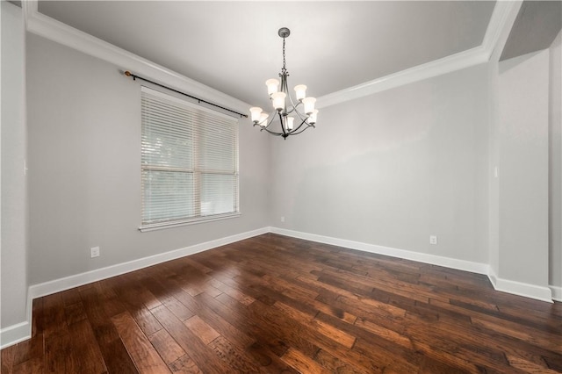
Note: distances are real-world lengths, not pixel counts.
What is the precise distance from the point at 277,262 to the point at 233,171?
197 centimetres

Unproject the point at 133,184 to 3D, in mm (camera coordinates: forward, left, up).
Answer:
(2561, 1918, 29)

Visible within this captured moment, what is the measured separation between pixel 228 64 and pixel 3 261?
286 centimetres

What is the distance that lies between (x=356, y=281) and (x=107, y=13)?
151 inches

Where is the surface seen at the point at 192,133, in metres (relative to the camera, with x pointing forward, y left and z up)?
(3.20, 1.44, 0.88)

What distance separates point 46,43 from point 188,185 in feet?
6.78

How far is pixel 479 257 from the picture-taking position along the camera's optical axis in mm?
2479

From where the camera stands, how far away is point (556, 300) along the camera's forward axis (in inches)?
75.0

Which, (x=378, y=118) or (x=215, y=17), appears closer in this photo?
(x=215, y=17)

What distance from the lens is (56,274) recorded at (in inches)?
80.3

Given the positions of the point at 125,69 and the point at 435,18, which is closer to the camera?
the point at 435,18

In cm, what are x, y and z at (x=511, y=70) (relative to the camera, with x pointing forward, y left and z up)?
(206, -242, 122)

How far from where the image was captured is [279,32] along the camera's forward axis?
7.01 feet

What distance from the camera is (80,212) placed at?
218cm

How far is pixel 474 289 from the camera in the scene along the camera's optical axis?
6.90 feet

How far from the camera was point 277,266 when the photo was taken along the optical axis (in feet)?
8.83

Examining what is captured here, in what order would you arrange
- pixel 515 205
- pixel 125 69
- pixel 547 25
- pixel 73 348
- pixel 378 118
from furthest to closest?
pixel 378 118 > pixel 125 69 > pixel 515 205 > pixel 547 25 > pixel 73 348

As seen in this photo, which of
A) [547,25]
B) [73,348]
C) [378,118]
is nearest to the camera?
[73,348]

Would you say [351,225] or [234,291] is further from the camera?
[351,225]

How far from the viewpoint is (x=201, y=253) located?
320cm

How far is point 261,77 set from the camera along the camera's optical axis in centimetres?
305

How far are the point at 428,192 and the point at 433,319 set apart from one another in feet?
5.80

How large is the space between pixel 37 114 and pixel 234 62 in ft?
7.10
